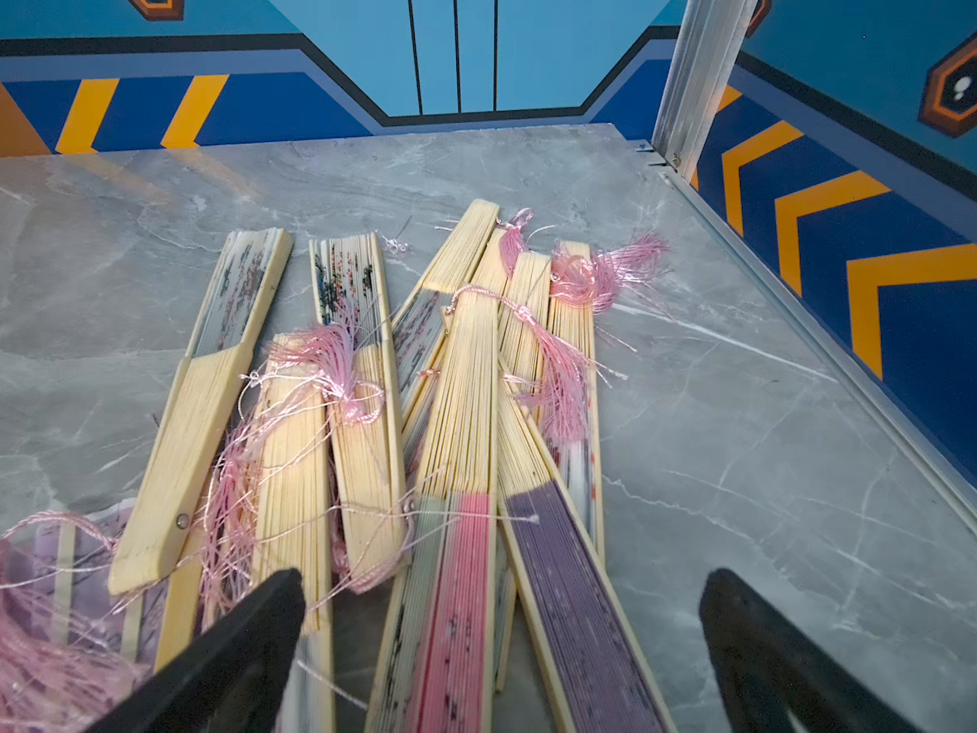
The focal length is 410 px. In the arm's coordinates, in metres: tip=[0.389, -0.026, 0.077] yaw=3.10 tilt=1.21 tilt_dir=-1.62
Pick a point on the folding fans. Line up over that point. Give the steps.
Folding fans: at (466, 413)
Where the gripper would land: (501, 646)
Offset right in the image ≈ -0.016 m
Offset up in the image ≈ 0.072 m
Image right, in the arm's axes = (cos(yaw), sin(yaw)) = (cos(3.10), sin(3.10)) = (-0.999, 0.042)
Image up, in the arm's axes = (-sin(yaw), cos(yaw)) = (-0.042, -0.999)
Move = offset right · image right + offset up · image up = -0.016 · (-0.999, 0.042) + 0.072 · (-0.042, -0.999) = (0.013, -0.073) m
Target = tip + move = (0.389, -0.026) + (0.013, -0.073) = (0.402, -0.099) m
Distance to move = √(0.013² + (-0.073)²) = 0.074 m
Lined up before moving (within 0.02 m)? 0.074 ≥ 0.02, so no
